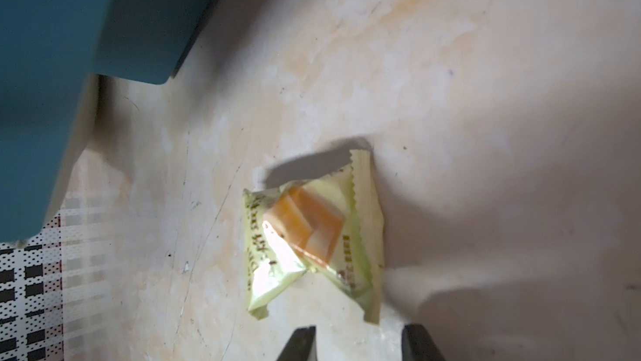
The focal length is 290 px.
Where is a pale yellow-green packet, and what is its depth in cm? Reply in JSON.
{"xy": [313, 222], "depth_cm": 9.4}
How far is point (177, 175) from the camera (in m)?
0.218
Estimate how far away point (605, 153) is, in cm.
7.1
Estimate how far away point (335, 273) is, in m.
0.089
